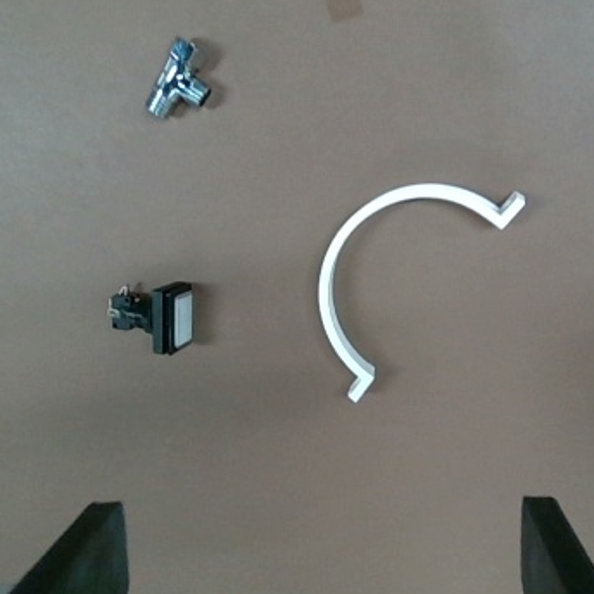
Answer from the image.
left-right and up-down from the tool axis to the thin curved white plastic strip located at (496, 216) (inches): right by 3.9, up by 2.6
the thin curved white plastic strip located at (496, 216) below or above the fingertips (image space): above
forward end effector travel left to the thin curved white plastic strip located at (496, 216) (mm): 320
